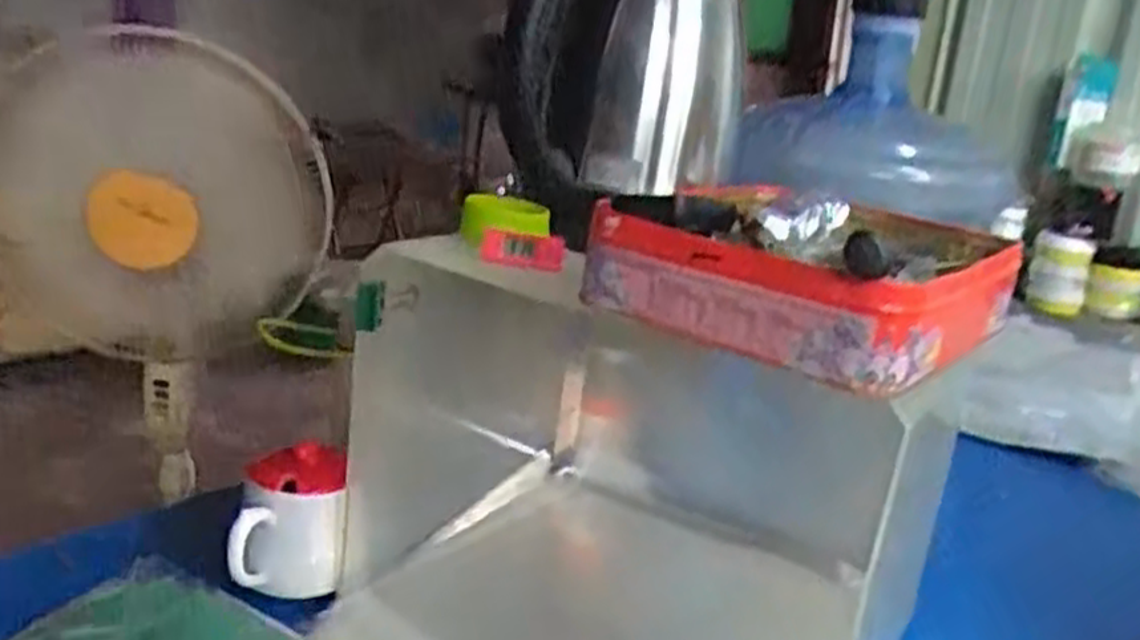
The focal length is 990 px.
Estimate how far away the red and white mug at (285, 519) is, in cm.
73.3
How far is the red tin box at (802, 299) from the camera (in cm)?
58.3
